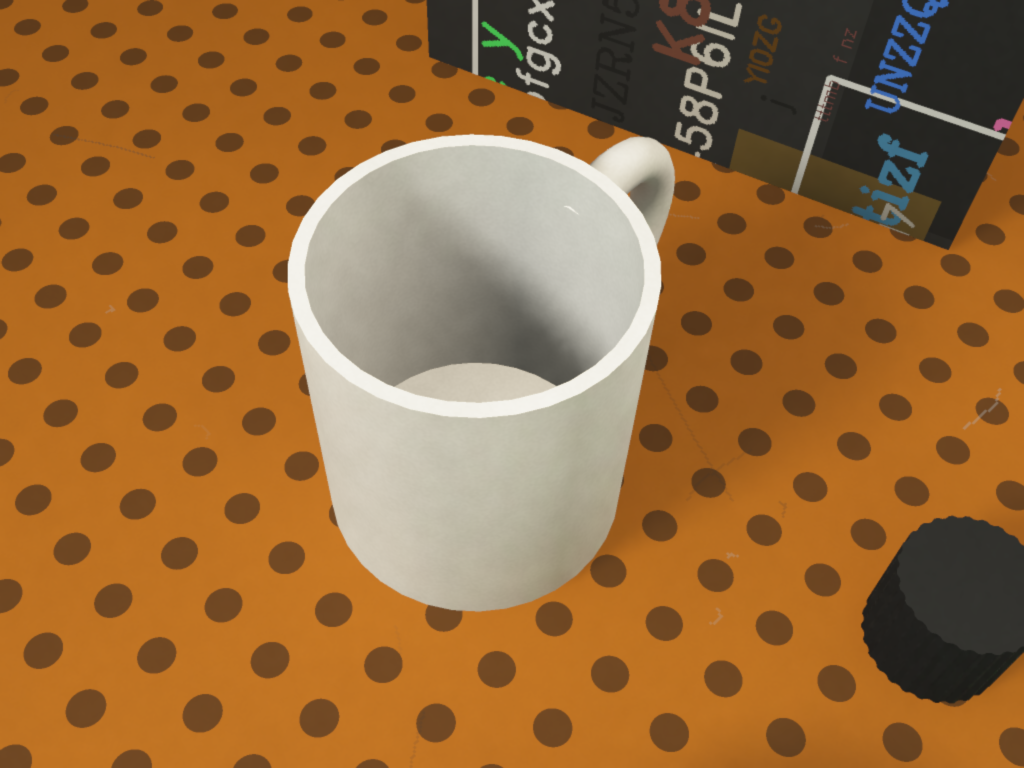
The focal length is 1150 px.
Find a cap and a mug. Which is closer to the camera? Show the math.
Cap: pixel (948, 610), depth ~ 22.7 cm
Mug: pixel (479, 322), depth ~ 27.4 cm
Compare the depths: 22.7 < 27.4
Closer to the camera: cap
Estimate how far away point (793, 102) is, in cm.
30.7
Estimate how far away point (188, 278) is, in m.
0.31
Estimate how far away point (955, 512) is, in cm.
27.1
